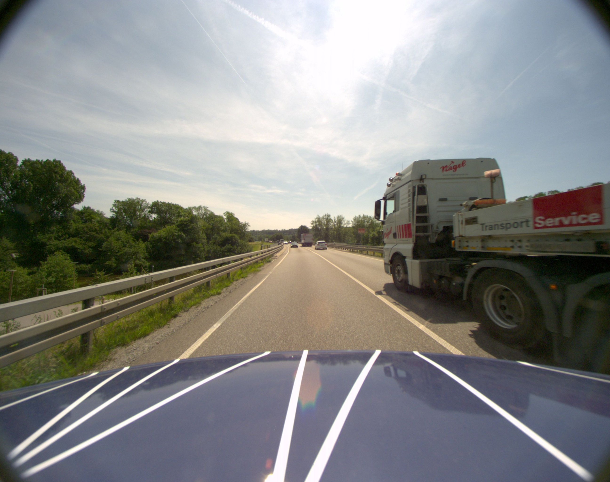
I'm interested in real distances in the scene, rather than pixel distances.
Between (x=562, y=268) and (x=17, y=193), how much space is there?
111 meters

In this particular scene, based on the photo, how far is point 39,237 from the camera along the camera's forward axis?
60849 mm

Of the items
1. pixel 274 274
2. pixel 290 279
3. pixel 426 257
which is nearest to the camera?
pixel 426 257

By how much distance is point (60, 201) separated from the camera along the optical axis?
67302mm

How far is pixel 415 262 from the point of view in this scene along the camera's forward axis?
5.11 m

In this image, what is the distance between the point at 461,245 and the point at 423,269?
99cm

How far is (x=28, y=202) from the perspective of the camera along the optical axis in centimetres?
6160

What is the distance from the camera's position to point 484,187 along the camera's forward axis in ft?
13.0

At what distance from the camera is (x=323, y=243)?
35.3m

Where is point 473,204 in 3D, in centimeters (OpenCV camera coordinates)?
(302, -71, 387)

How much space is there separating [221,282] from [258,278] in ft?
5.90

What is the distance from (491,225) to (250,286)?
288 inches

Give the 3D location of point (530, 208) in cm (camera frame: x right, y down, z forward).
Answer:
(340, -53, 325)

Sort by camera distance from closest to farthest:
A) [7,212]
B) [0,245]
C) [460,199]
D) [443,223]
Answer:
[460,199]
[443,223]
[0,245]
[7,212]

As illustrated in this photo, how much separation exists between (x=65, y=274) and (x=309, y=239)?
151ft

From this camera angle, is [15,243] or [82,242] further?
[82,242]

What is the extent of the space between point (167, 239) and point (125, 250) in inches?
497

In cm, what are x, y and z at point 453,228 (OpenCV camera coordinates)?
(267, -26, 387)

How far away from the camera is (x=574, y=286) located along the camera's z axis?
3.44 meters

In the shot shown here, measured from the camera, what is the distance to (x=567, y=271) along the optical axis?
7.08 feet

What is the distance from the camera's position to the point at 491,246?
4038mm

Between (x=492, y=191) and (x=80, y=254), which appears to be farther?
(x=80, y=254)

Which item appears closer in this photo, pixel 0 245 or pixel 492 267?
pixel 492 267
